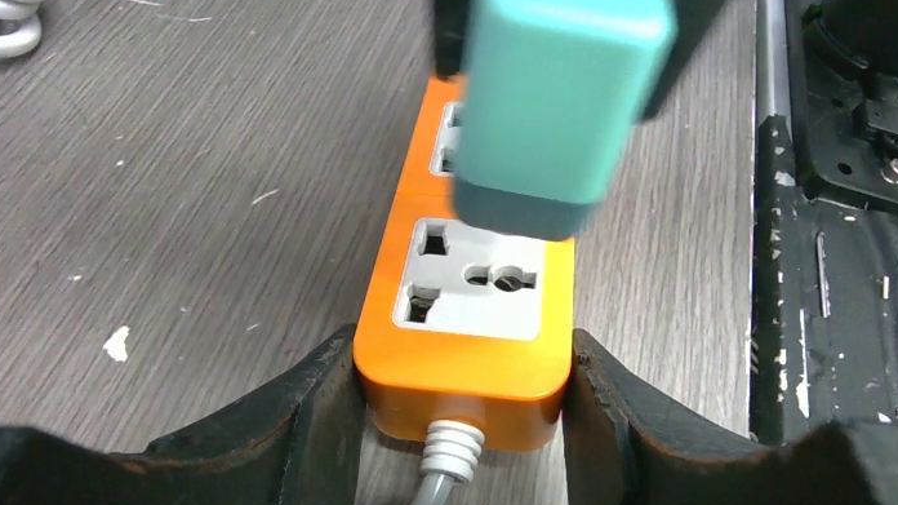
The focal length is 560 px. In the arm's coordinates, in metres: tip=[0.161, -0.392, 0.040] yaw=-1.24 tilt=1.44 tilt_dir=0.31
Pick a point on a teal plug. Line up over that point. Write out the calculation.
Teal plug: at (570, 40)
Going straight down, the gripper lands at: (460, 343)
Error right in the image ~ 0.004 m
Error up in the image ~ -0.001 m
Image right, in the arm's axes = (cos(yaw), sin(yaw)) = (cos(-1.24), sin(-1.24)) = (0.325, -0.946)
Image up, in the arm's axes = (-sin(yaw), cos(yaw)) = (0.946, 0.325)
Move = error right * image right + error up * image up = 0.004 * (0.325, -0.946) + (-0.001) * (0.946, 0.325) = (0.000, -0.004) m
New position = tip + move = (0.161, -0.392) + (0.000, -0.004) = (0.161, -0.396) m
Distance to move = sqrt(0.000**2 + (-0.004)**2) = 0.004 m
Already lined up (within 0.02 m)? 0.004 < 0.02, so yes
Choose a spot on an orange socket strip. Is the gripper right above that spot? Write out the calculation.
Orange socket strip: at (483, 381)
Going straight down, the gripper lands at: (460, 343)
Error right in the image ~ 0.002 m
Error up in the image ~ -0.021 m
Image right, in the arm's axes = (cos(yaw), sin(yaw)) = (cos(-1.24), sin(-1.24)) = (0.325, -0.946)
Image up, in the arm's axes = (-sin(yaw), cos(yaw)) = (0.946, 0.325)
Move = error right * image right + error up * image up = 0.002 * (0.325, -0.946) + (-0.021) * (0.946, 0.325) = (-0.019, -0.009) m
New position = tip + move = (0.161, -0.392) + (-0.019, -0.009) = (0.142, -0.401) m
Distance to move = sqrt((-0.019)**2 + (-0.009)**2) = 0.021 m
Lined up (within 0.02 m)? 0.021 >= 0.02, so no
